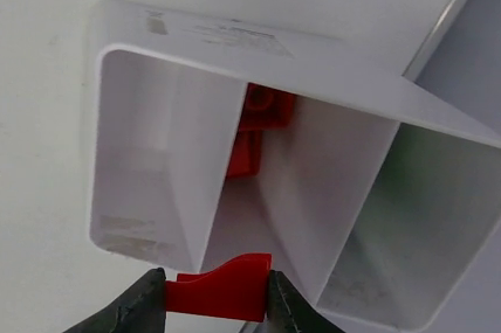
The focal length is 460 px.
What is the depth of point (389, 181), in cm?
23.4
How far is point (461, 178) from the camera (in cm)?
18.9
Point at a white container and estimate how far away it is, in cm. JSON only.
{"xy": [377, 247], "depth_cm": 24.0}
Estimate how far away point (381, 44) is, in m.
0.268
